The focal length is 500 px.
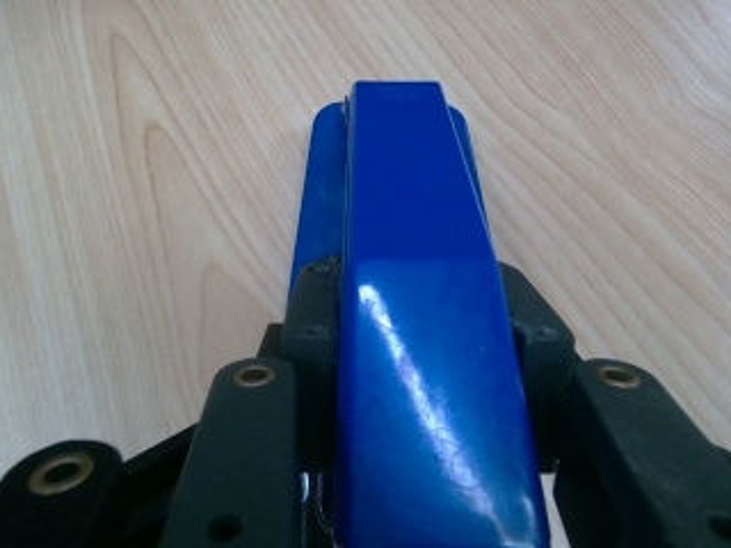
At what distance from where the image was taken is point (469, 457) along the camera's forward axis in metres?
0.06

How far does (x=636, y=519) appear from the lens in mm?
51

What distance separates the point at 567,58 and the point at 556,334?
0.15 metres

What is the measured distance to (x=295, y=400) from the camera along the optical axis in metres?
0.07

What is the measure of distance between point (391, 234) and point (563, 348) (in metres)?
0.03

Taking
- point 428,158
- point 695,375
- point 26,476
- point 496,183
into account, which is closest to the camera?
point 26,476

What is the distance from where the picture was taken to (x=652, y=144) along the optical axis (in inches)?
6.67

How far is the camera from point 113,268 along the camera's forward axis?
0.14 m

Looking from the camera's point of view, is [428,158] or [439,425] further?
[428,158]

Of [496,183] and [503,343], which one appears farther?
[496,183]

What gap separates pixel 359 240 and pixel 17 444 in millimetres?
98

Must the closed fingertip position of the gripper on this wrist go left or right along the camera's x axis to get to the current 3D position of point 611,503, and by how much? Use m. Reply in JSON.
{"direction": "right", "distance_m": 0.020}

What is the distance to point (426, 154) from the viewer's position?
104 mm

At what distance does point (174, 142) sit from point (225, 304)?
62 mm

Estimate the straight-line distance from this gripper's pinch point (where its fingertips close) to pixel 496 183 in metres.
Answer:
0.07

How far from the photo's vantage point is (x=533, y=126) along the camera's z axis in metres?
0.17

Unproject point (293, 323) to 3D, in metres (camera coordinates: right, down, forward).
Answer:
(-0.011, 0.008, 0.079)

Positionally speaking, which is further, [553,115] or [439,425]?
[553,115]

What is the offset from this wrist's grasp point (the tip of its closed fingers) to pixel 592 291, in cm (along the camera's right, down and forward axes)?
(5.6, -0.2, 3.0)

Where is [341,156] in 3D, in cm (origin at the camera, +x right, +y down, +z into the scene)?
(-0.7, -3.4, 14.5)

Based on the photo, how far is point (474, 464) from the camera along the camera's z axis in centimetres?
6.4

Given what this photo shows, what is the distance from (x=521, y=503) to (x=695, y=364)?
0.329 feet

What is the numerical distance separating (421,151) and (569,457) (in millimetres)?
65

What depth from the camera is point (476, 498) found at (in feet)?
0.20

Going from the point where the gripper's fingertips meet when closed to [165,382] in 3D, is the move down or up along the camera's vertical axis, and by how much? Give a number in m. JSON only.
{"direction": "down", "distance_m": 0.021}

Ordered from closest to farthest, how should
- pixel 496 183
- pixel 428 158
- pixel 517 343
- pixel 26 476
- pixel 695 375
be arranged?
pixel 26 476 → pixel 517 343 → pixel 428 158 → pixel 695 375 → pixel 496 183

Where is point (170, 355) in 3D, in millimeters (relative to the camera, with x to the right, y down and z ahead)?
(-50, 21, 128)
